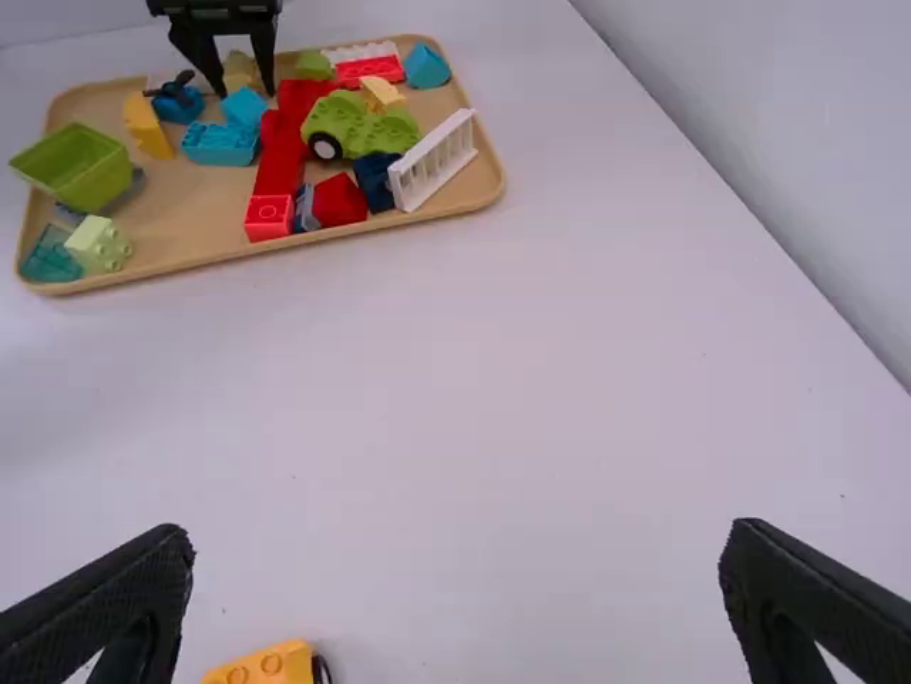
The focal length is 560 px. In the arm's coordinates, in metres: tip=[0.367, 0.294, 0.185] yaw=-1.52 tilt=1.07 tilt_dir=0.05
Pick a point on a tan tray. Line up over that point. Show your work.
Tan tray: pixel (181, 224)
Going straight down, the gripper lands at: (460, 674)
Error right in the picture ≈ -0.222 m
Error up in the picture ≈ 0.311 m
Picture right, in the arm's axes = (cos(yaw), sin(yaw)) = (cos(-1.52), sin(-1.52)) = (0.051, -0.999)
Picture up, in the arm's axes = (-sin(yaw), cos(yaw)) = (0.999, 0.051)
Move = error right · picture right + error up · picture up = -0.222 · (0.051, -0.999) + 0.311 · (0.999, 0.051) = (0.299, 0.238) m
New position = tip + move = (0.367, 0.294) + (0.299, 0.238) = (0.666, 0.532) m
Length of the move = √(0.299² + 0.238²) = 0.382 m
Lined up before the move (within 0.02 m)? 0.382 ≥ 0.02, so no
